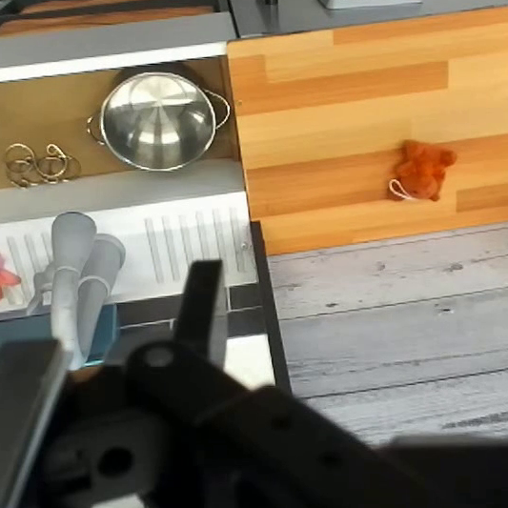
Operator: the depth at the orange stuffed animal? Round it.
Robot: 74 cm
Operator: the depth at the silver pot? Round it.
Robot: 75 cm
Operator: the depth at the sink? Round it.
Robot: 71 cm
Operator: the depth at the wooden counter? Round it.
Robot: 69 cm
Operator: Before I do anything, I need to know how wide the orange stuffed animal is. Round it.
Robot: 5 cm
